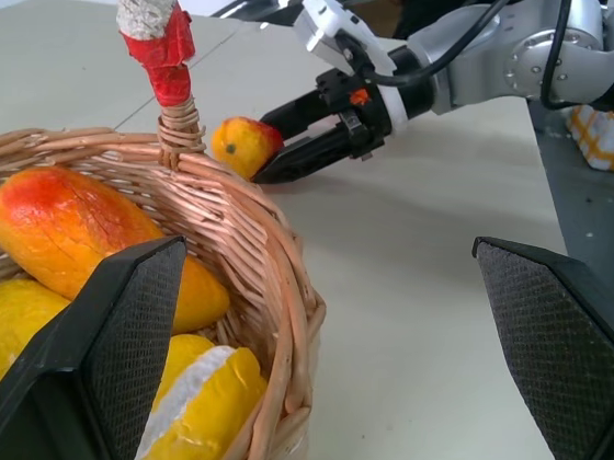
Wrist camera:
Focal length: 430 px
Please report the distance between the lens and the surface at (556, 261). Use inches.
It's roughly 3.1 in from the lens.

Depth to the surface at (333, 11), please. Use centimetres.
Its depth is about 25.0 cm.

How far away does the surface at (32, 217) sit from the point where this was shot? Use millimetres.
About 175 mm.

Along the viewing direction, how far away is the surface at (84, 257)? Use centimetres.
The surface at (84, 257) sits about 17.8 cm away.

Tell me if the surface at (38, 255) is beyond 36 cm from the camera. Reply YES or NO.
NO

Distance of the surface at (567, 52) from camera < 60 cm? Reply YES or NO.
YES

